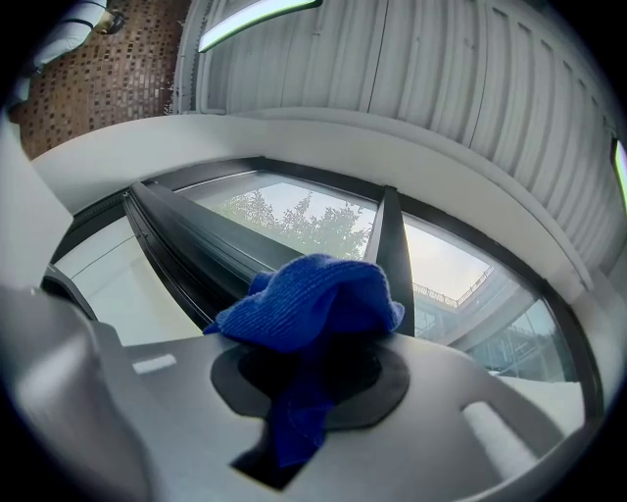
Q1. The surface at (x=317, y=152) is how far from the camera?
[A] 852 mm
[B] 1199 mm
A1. A

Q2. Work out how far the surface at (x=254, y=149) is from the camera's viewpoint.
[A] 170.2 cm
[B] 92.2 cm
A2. B

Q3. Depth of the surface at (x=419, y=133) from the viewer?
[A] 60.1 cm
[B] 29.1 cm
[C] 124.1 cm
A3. A

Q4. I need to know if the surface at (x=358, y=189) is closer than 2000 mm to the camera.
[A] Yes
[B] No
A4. A

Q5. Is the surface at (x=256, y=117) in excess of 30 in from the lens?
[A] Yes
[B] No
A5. A

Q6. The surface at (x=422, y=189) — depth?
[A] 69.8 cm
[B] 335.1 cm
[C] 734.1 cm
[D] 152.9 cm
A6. A

